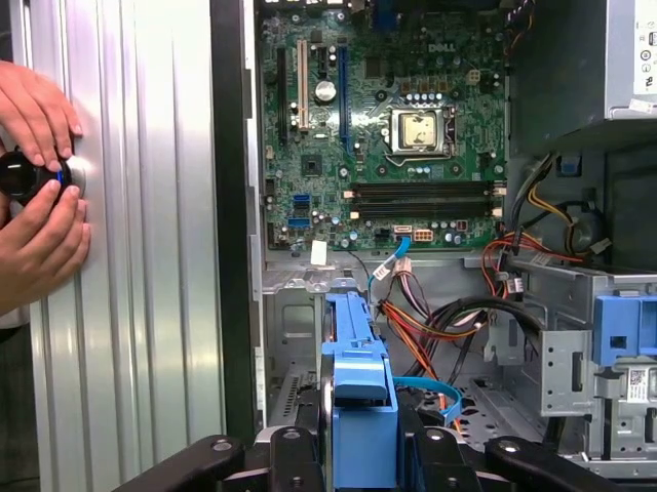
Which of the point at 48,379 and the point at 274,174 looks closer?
the point at 274,174

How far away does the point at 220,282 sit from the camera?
0.874 ft

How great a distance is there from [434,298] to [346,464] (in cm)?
33.0

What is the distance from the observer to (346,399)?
13.0 centimetres

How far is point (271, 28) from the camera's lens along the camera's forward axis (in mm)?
407

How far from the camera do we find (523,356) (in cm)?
38.1

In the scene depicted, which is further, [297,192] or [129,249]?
[129,249]

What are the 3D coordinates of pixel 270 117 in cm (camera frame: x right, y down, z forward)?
(-5.9, -13.7, 41.4)

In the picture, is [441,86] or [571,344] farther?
[441,86]

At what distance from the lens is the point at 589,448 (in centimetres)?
28.4

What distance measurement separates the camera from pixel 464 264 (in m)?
0.424

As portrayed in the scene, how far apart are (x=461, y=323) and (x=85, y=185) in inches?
16.84

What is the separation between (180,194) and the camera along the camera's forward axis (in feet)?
1.447

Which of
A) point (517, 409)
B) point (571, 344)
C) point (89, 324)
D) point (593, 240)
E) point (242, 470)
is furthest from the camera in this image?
point (89, 324)

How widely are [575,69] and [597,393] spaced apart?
9.30 inches

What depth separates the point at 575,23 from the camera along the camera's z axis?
0.983ft

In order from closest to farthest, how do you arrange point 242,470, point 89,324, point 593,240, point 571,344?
point 242,470
point 571,344
point 593,240
point 89,324

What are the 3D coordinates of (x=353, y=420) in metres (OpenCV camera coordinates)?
(0.008, 0.053, 0.125)

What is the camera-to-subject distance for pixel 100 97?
436 millimetres

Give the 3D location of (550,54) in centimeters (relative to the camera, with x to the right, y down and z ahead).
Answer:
(18.6, -16.5, 33.6)

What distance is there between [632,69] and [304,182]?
0.277m

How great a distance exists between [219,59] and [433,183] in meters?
0.239

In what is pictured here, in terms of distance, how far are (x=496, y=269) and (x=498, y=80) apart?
190 millimetres
